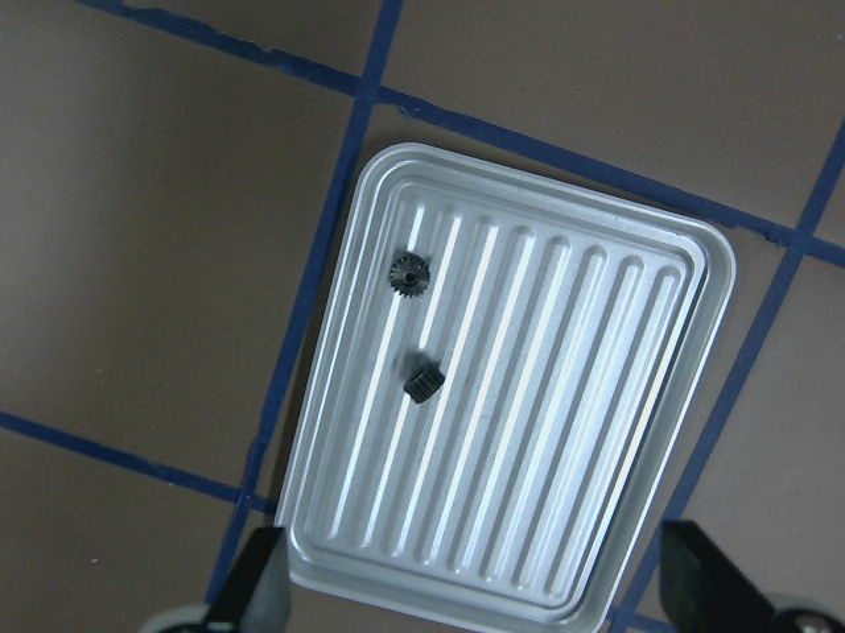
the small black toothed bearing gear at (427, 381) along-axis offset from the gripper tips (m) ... 0.169
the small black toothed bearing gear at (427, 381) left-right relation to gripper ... left
